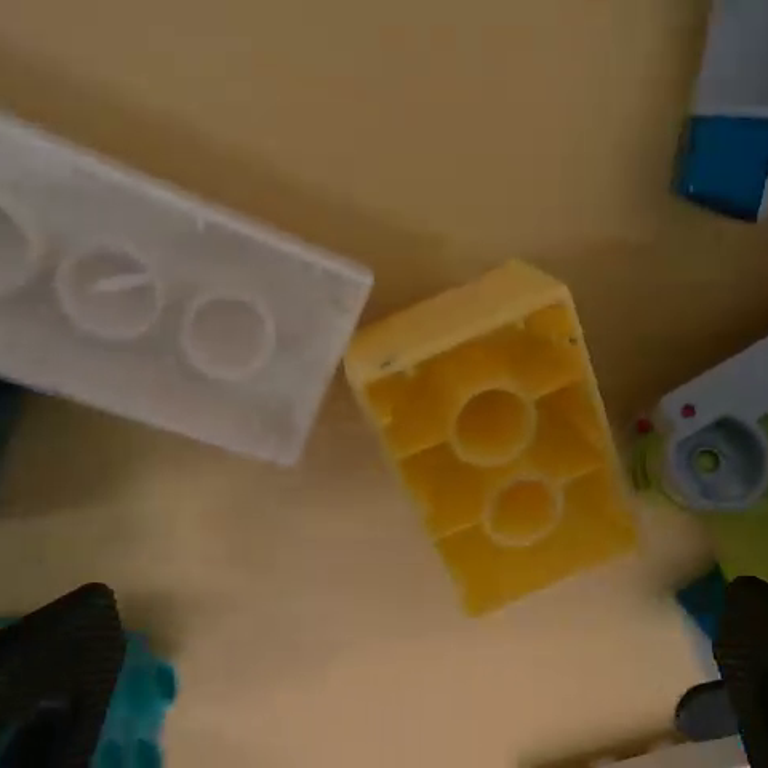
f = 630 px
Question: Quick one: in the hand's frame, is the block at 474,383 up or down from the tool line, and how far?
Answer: 3.4cm up.

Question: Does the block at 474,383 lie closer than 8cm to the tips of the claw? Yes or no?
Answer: Yes.

